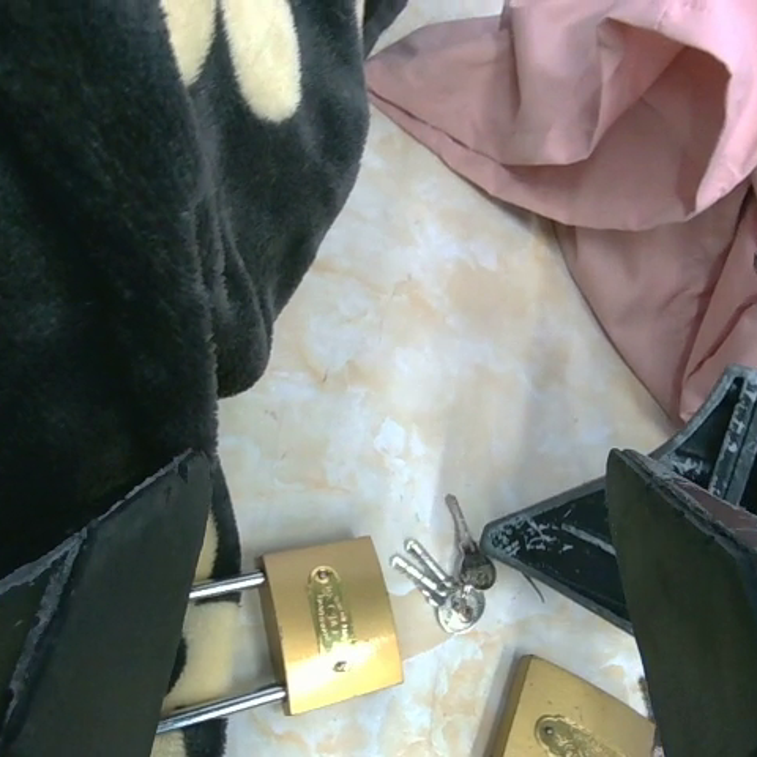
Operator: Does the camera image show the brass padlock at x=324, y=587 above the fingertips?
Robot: No.
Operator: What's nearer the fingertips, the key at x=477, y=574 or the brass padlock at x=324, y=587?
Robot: The brass padlock — that one's closer.
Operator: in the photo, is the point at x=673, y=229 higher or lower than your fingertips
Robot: In the photo, the point at x=673, y=229 appears higher than the fingertips.
